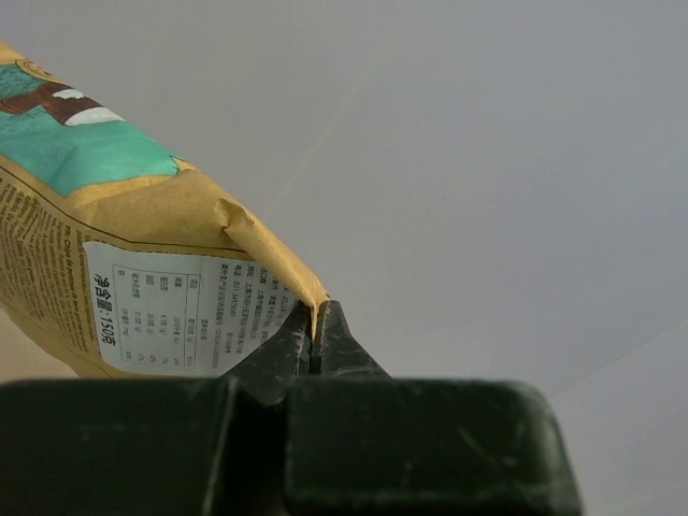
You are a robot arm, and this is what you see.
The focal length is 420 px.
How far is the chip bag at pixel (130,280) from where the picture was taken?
Approximately 14.0 cm.
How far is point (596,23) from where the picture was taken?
Approximately 43.4 cm.
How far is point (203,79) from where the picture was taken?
Approximately 44.1 cm.
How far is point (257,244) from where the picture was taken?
Approximately 12.8 cm.
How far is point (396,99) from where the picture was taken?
Approximately 47.2 cm.
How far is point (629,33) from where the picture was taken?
Approximately 44.3 cm.
